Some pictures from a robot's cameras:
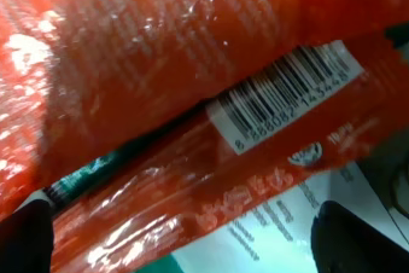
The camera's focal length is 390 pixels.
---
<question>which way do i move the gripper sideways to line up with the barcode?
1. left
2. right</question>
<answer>2.</answer>
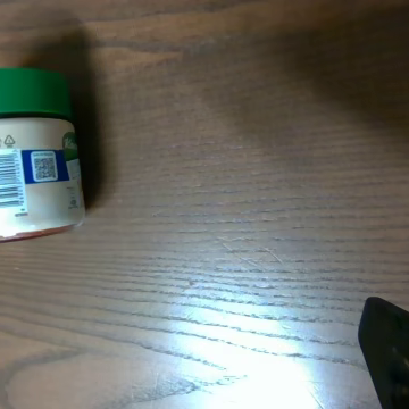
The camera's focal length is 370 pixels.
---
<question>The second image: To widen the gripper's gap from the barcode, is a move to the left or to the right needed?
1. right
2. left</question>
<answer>1.</answer>
